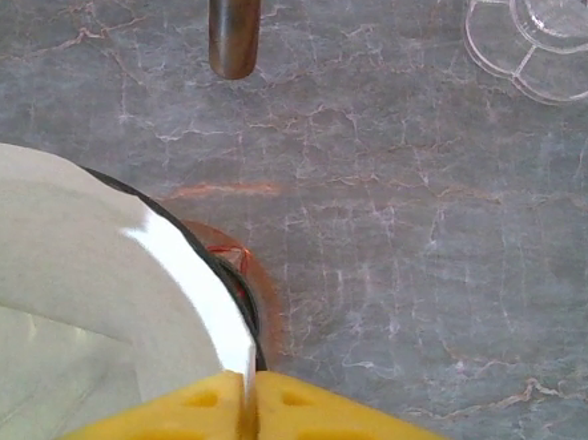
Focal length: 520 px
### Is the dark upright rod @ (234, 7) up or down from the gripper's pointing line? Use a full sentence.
For pointing at the dark upright rod @ (234, 7), the required vertical shift in the gripper frame is up.

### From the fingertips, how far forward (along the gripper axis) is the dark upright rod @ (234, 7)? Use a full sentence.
The along-axis distance from the fingertips to the dark upright rod @ (234, 7) works out to 5.9 inches.

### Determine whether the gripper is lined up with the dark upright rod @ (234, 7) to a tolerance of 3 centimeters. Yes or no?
no

